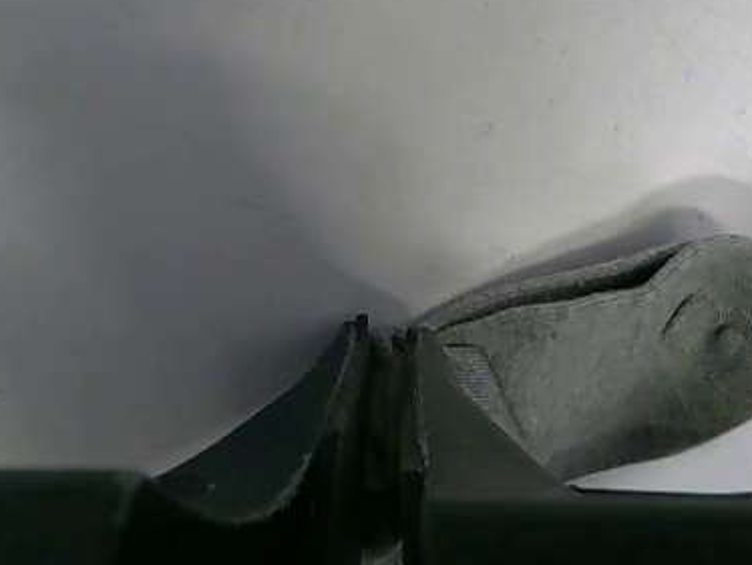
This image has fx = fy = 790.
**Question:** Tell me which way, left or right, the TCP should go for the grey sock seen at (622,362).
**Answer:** Right

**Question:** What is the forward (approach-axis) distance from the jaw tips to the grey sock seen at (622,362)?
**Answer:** 2.6 cm

